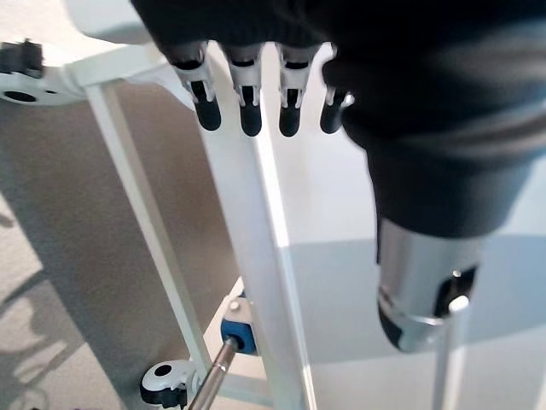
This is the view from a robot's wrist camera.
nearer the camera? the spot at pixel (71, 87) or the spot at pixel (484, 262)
the spot at pixel (484, 262)

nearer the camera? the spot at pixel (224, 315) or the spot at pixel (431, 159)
the spot at pixel (431, 159)

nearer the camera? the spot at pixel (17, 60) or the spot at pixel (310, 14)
the spot at pixel (310, 14)

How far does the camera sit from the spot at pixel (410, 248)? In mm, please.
~65 mm

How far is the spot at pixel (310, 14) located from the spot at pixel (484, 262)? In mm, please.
~206 mm

